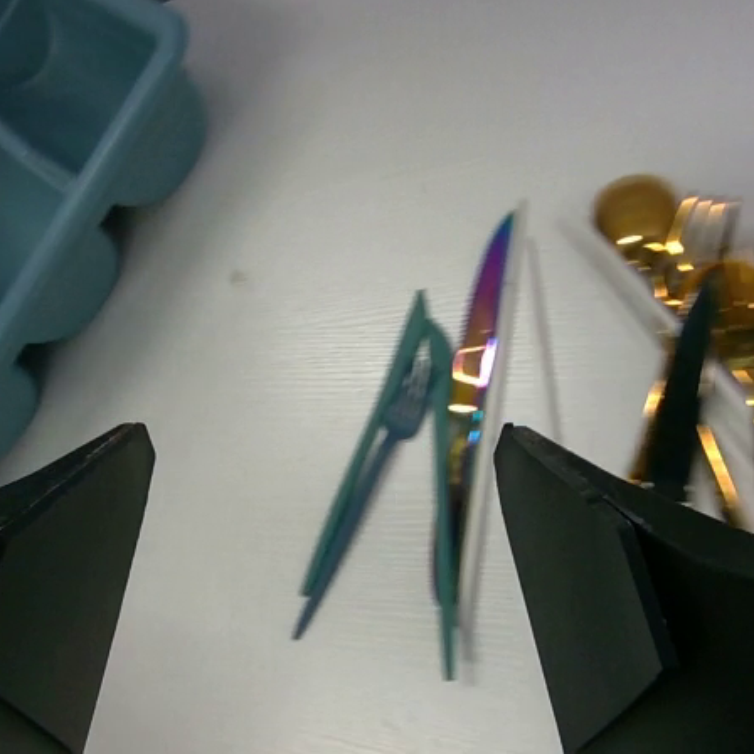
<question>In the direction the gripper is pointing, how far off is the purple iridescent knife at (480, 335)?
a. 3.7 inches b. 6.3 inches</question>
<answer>b</answer>
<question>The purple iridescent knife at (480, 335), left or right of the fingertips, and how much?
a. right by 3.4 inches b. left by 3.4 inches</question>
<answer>a</answer>
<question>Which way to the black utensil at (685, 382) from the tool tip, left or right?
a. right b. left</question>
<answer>a</answer>
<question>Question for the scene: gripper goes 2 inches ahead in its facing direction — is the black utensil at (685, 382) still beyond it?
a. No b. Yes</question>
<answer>b</answer>
